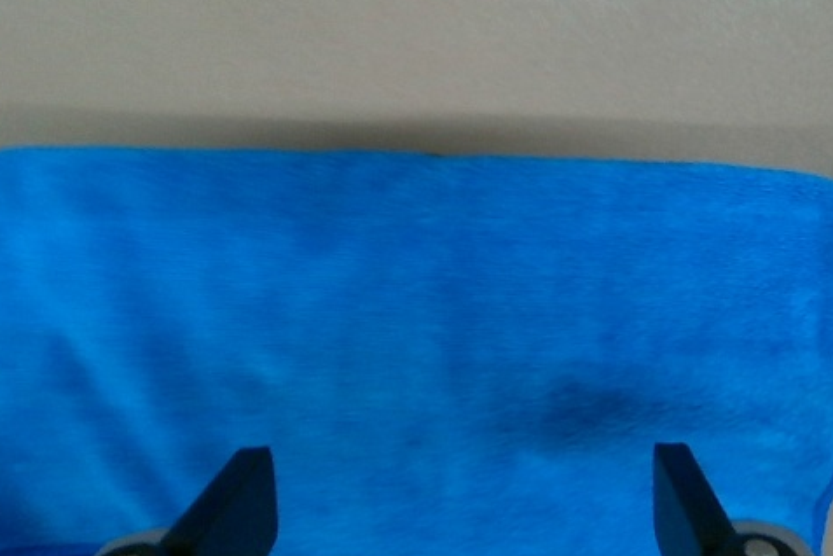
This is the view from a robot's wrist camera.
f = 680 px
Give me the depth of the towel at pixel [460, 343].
212 millimetres.

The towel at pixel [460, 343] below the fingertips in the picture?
No.

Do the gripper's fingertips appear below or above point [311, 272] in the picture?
Below.

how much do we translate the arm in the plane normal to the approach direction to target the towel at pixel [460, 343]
Left 4 millimetres, up 14 millimetres.

